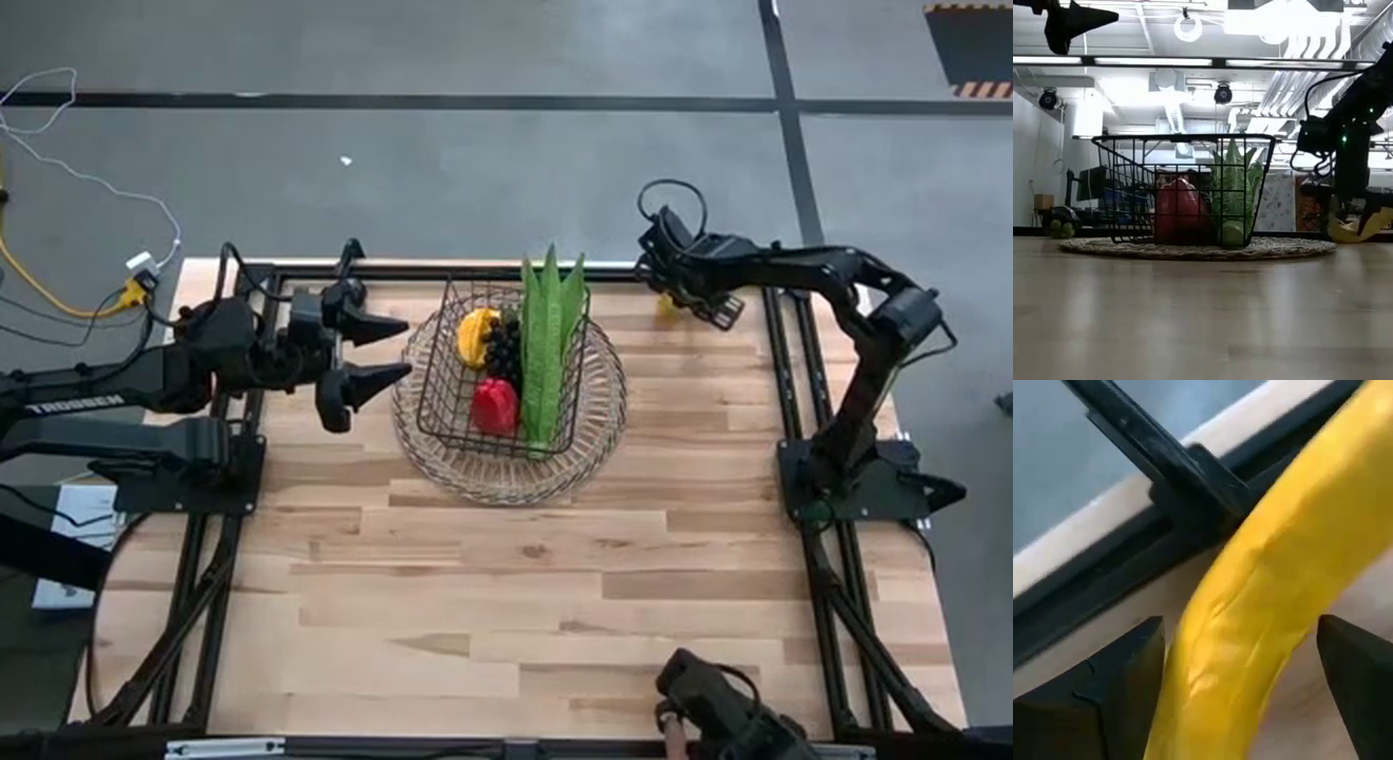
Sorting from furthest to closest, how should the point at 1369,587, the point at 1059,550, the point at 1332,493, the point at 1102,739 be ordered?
1. the point at 1059,550
2. the point at 1369,587
3. the point at 1332,493
4. the point at 1102,739

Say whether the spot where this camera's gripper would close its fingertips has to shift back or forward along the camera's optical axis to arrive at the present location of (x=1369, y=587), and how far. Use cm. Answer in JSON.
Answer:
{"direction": "forward", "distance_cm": 1.9}

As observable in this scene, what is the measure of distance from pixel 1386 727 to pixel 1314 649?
2.30 inches

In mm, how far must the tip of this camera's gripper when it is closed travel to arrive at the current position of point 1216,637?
19

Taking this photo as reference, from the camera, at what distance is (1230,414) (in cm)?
14.6

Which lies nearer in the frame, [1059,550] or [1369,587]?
[1369,587]

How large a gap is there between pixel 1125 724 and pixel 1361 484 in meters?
0.08

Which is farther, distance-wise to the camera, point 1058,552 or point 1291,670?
point 1058,552

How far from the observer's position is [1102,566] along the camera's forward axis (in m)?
0.14

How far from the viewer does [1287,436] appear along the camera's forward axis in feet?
0.44

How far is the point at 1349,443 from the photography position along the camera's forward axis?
3.29 inches

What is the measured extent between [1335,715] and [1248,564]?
0.246ft

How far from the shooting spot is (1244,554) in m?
0.09

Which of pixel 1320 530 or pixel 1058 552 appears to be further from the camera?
pixel 1058 552

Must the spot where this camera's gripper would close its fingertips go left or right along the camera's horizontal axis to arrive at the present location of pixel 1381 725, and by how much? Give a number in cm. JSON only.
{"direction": "right", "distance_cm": 2.4}

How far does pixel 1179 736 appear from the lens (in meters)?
0.09

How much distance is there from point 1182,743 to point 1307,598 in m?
0.05

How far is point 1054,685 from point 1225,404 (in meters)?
0.13

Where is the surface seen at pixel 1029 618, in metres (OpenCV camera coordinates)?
(-0.076, 0.021, 0.151)

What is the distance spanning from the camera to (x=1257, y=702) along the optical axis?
0.10 meters

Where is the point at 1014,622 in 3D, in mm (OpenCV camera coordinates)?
(-83, 23, 152)

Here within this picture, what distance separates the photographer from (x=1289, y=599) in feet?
0.31

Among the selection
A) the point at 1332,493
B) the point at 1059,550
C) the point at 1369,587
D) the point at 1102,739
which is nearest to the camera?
the point at 1102,739

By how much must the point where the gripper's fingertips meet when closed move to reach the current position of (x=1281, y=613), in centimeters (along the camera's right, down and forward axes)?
(0.8, -0.6, -1.3)

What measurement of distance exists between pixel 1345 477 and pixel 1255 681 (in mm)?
60

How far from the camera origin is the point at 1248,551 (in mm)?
92

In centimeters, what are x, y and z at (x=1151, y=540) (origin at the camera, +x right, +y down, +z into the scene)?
(-2.1, -1.2, 14.1)
